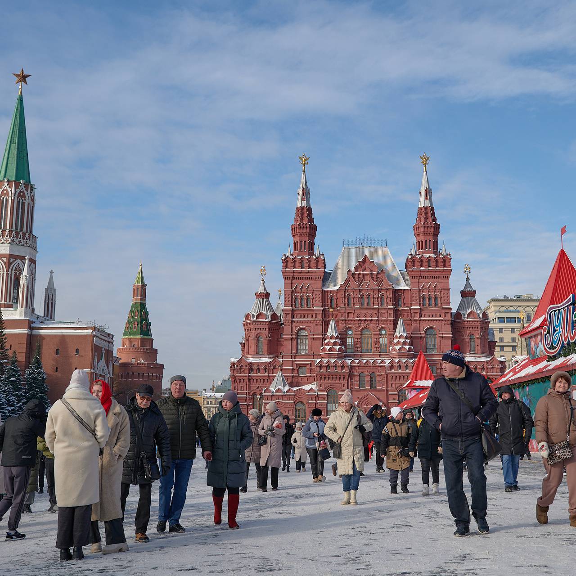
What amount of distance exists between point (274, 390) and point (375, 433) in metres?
45.8

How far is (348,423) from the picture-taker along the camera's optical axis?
34.3ft

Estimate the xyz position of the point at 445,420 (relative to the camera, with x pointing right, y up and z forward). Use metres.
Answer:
(1.60, -1.35, 6.93)

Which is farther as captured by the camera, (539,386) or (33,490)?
(539,386)

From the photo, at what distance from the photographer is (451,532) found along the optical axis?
715 centimetres

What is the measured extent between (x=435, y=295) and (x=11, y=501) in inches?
2382

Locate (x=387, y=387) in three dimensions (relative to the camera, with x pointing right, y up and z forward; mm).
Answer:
(9243, -9201, 63156)

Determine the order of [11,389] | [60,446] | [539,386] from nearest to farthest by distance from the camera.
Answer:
[60,446] < [539,386] < [11,389]

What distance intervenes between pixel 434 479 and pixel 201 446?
16.6 feet

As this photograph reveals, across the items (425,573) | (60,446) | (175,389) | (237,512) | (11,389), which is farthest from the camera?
(11,389)

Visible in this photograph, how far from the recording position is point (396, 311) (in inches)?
2621

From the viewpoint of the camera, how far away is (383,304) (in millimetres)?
66375

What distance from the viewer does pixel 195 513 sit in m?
10.1

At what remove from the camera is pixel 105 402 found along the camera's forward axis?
732 cm

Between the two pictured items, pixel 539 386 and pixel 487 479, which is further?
pixel 539 386

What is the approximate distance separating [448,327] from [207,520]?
193 feet

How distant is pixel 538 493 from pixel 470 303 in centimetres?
5910

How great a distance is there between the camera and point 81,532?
21.6ft

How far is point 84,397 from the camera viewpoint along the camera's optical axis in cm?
684

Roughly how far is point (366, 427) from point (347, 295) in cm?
5654

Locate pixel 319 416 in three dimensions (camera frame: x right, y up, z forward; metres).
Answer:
(0.80, -3.25, 17.17)

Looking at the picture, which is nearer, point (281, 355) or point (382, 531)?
point (382, 531)

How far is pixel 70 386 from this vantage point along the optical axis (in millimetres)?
6883
